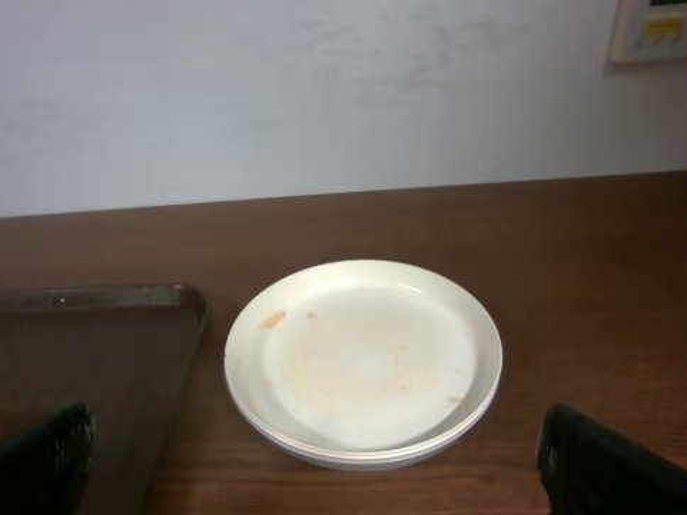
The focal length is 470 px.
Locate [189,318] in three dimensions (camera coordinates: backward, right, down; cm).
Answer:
(-40.1, -13.6, 5.4)

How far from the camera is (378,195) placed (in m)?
0.617

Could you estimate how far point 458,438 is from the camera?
0.287 m

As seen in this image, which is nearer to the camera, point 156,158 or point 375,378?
point 375,378

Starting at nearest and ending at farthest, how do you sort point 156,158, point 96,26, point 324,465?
point 324,465 < point 96,26 < point 156,158

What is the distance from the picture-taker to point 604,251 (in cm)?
46.9

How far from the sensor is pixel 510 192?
0.604m

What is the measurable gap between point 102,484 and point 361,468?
0.503 feet

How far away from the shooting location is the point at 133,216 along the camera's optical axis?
0.598 meters

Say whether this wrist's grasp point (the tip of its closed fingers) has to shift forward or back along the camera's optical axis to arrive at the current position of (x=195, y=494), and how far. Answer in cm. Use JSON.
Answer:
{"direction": "forward", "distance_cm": 16.4}

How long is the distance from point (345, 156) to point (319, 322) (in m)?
0.294

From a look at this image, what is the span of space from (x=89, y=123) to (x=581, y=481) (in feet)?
2.086

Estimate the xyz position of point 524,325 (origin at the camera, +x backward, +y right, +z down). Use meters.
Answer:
(-0.376, 0.142, 0.054)

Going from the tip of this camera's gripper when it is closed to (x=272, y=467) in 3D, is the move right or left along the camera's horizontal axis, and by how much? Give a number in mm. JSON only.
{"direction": "left", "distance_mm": 36}

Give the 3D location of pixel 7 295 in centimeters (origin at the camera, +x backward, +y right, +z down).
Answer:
(-44.0, -33.5, 3.8)

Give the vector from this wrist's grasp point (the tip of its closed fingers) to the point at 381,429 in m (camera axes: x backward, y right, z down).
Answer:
(-0.193, 0.029, 0.072)

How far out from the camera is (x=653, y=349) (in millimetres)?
348

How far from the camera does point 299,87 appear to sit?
1.815ft

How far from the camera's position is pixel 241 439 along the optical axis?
290 mm

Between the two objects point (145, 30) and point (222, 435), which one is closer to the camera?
point (222, 435)

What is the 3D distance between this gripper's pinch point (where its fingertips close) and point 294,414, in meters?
0.217

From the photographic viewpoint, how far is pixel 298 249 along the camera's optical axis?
0.500 metres

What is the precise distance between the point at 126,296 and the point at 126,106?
269mm

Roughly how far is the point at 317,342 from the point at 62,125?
18.00 inches

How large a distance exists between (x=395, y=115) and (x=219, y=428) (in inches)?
16.70

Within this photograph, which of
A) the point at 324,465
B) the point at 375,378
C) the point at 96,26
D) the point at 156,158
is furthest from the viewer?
the point at 156,158

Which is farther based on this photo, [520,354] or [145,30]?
[145,30]
